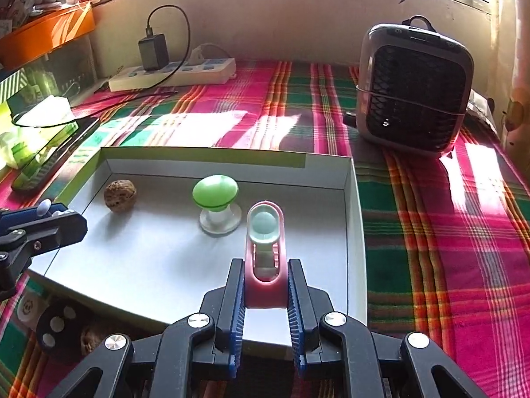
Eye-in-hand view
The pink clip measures 1.7 centimetres across.
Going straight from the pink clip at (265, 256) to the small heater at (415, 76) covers 21.8 centimetres.
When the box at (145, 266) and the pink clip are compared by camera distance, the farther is the box.
